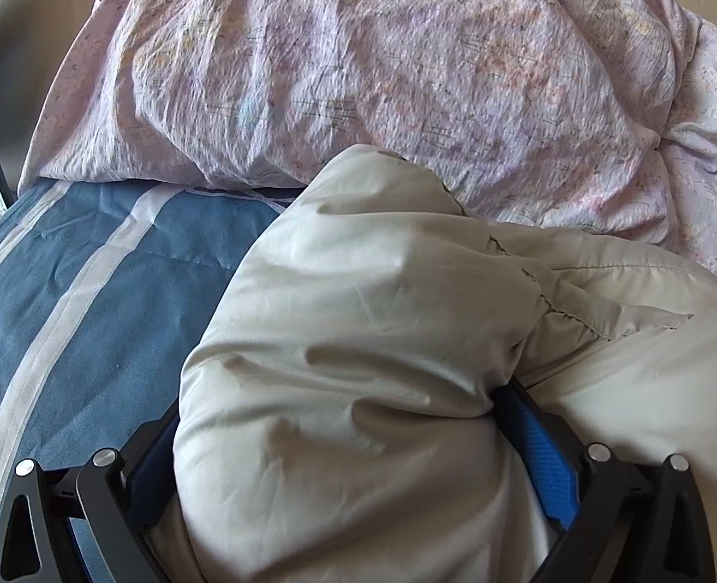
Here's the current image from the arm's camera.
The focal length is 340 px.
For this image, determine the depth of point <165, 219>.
0.193 meters

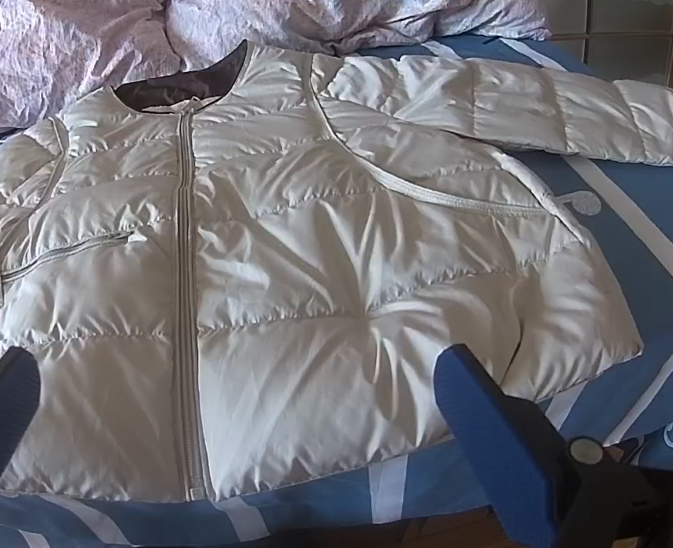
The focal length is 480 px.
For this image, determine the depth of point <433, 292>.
0.278 meters

